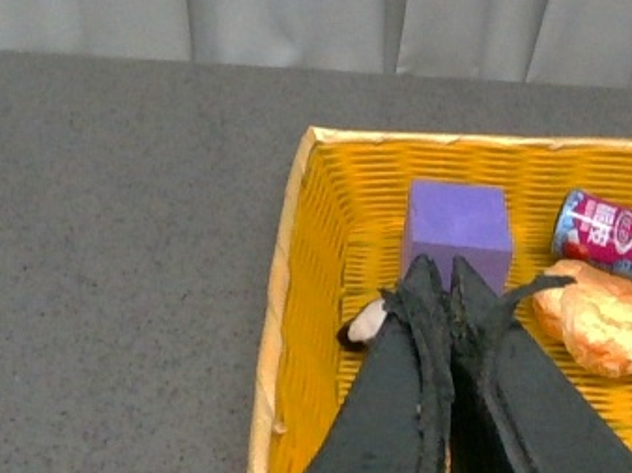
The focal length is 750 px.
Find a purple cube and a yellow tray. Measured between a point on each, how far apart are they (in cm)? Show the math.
Purple cube: at (459, 229), depth ≈ 43.0 cm
Yellow tray: at (288, 305), depth ≈ 38.6 cm
Gap across the image ≈ 10.0 cm
Depth gap = 43.0 − 38.6 = 4.4 cm
Straight-line distance = √(gap across the image² + depth gap²) = √(10.0² + 4.4²) = 10.9 cm
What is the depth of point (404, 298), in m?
0.09
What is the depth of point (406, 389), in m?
0.07
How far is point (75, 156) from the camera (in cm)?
58.7
